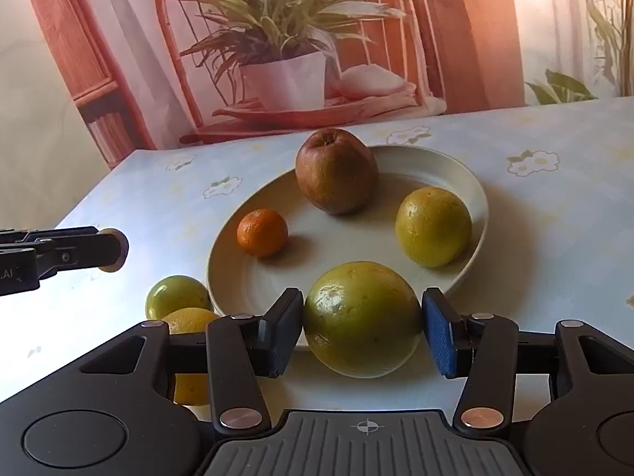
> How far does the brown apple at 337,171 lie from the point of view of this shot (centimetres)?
29.0 cm.
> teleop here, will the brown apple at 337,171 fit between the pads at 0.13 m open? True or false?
True.
